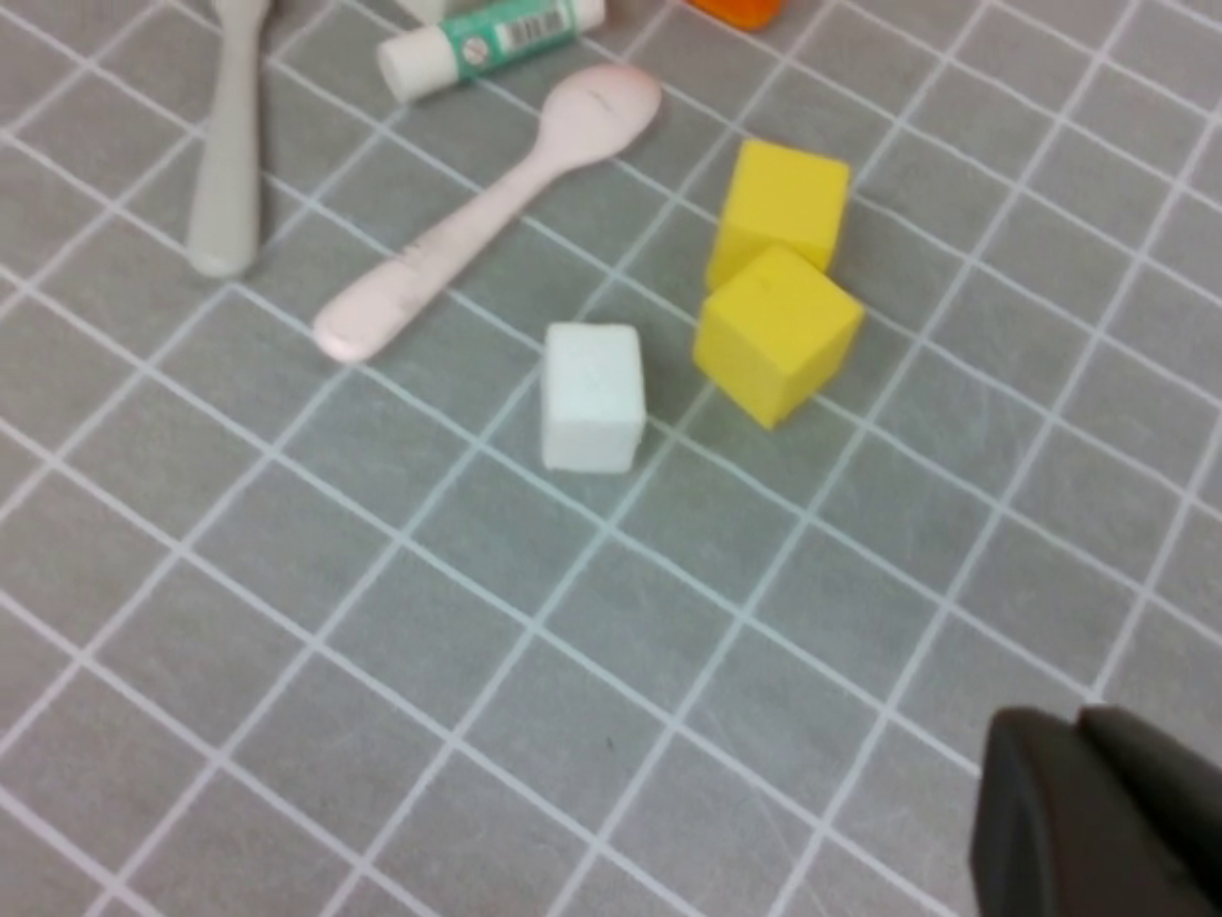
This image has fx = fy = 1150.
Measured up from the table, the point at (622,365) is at 38 millimetres.
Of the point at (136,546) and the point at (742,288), the point at (742,288) is higher.
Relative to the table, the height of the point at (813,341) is 38 millimetres.
